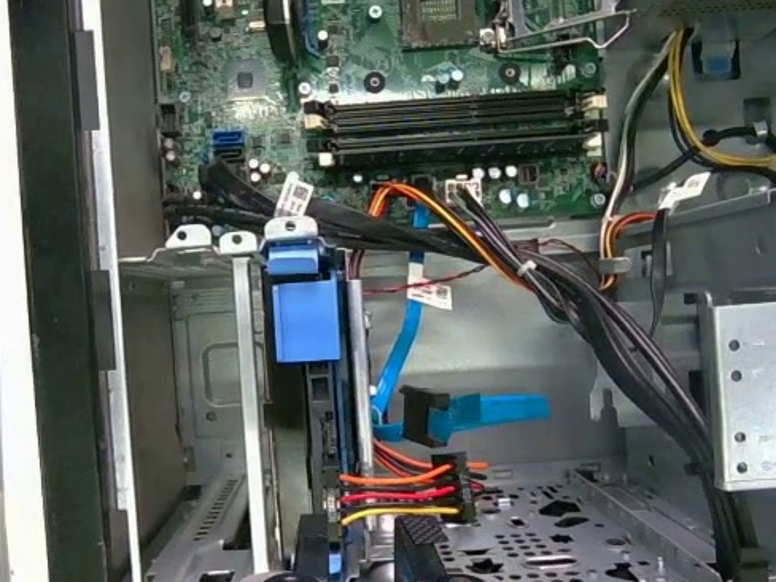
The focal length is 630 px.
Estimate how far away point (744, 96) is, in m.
0.35
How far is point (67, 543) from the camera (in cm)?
19.3
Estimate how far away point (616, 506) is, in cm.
29.1
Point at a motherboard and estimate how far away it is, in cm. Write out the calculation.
Position in the image: (333, 50)
Opposite edges: (158, 66), (600, 66)
Size in pixels = 600 − 158 = 442 px
Real size ≈ 24.3 cm
Depth = focal length × real size / size in pixels = 630 × 24.3 / 442 = 34.6 cm
